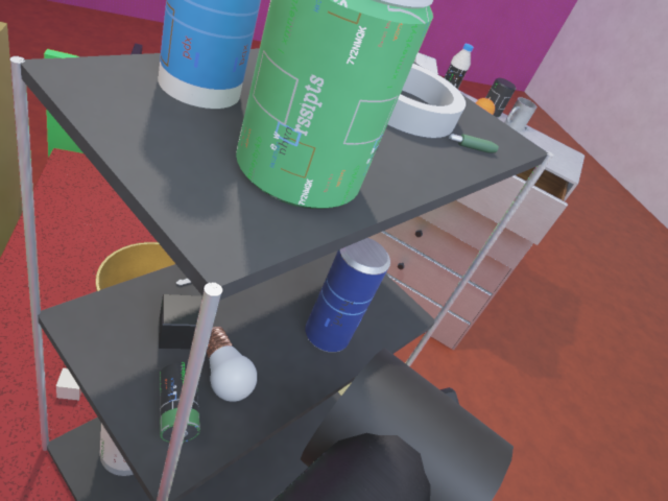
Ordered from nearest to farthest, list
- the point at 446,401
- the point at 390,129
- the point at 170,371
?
the point at 446,401 → the point at 390,129 → the point at 170,371

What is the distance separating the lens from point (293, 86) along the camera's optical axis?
277 mm

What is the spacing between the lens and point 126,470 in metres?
0.669

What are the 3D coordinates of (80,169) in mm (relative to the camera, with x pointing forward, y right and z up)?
(1092, -520, 166)

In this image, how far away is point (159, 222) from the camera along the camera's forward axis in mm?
281

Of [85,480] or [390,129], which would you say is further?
[85,480]

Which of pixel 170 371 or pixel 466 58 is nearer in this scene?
pixel 170 371

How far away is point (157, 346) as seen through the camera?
0.529 meters

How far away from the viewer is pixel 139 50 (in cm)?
220.7

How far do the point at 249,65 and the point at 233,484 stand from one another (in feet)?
1.777

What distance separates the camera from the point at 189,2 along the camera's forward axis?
0.335m

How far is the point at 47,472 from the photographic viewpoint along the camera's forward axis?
664mm

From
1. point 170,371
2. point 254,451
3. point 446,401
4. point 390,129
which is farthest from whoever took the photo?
point 254,451

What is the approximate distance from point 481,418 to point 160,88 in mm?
1822

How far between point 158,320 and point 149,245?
0.352 m

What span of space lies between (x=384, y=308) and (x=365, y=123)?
406 millimetres

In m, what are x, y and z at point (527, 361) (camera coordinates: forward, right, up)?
(2.215, 0.807, -0.463)

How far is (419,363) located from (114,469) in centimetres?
148.5

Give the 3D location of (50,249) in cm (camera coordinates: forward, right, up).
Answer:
(91.8, -49.0, 0.1)

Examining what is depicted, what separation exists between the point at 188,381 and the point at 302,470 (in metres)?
0.514

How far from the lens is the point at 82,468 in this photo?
0.669 m

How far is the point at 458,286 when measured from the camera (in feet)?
2.093

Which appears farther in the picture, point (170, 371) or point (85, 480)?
point (85, 480)
